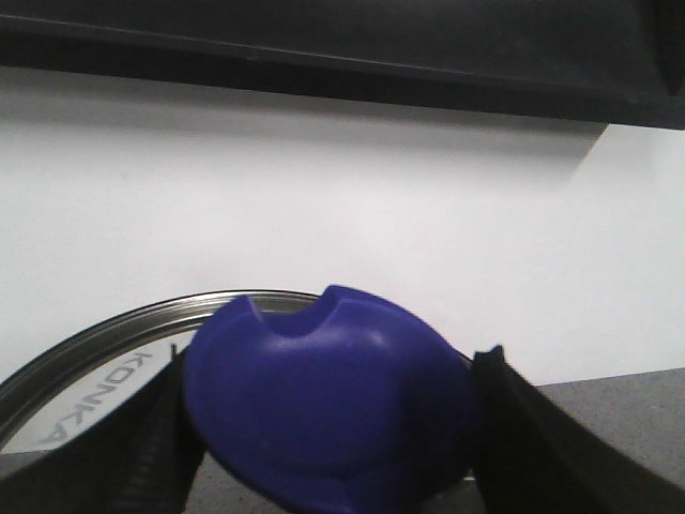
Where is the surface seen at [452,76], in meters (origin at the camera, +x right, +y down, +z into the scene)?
(0.060, -0.088, 0.293)

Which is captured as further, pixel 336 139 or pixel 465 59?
pixel 336 139

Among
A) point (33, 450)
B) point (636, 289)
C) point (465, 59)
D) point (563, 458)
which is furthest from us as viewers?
point (636, 289)

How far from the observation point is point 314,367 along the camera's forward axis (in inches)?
4.45

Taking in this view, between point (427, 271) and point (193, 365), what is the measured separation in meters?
0.355

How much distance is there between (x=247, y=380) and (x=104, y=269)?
28.3cm

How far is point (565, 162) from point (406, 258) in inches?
5.95

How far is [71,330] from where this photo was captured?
36.8 cm

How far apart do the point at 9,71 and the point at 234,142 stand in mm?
125

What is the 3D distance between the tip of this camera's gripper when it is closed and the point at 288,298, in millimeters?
73

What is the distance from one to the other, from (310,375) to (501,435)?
0.039 m

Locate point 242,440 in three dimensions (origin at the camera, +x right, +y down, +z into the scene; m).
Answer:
(-0.019, 0.038, 0.099)

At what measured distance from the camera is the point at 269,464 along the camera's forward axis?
0.324 ft

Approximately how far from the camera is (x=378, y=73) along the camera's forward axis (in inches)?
10.86

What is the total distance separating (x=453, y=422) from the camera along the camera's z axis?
10.9 centimetres

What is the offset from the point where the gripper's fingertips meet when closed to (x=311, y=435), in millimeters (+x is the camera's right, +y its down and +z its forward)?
(-6, 6, -11)

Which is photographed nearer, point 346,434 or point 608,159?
point 346,434

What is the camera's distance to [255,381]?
10.8cm

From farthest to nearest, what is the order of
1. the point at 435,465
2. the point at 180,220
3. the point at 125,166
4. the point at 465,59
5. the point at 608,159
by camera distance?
the point at 608,159, the point at 180,220, the point at 125,166, the point at 465,59, the point at 435,465

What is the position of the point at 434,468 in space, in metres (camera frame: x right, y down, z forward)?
(0.018, 0.045, 0.103)

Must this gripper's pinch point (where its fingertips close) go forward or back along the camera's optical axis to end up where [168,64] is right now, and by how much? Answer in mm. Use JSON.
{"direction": "forward", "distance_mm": 129}

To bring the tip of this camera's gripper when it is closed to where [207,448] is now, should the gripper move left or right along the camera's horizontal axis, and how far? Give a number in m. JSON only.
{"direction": "left", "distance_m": 0.024}

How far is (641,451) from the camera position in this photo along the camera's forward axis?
511 millimetres

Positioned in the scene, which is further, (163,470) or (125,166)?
(125,166)

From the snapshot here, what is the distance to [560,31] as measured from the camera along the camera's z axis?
1.069 feet

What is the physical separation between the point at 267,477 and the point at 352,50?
0.227 m

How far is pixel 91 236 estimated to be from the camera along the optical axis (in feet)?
1.116
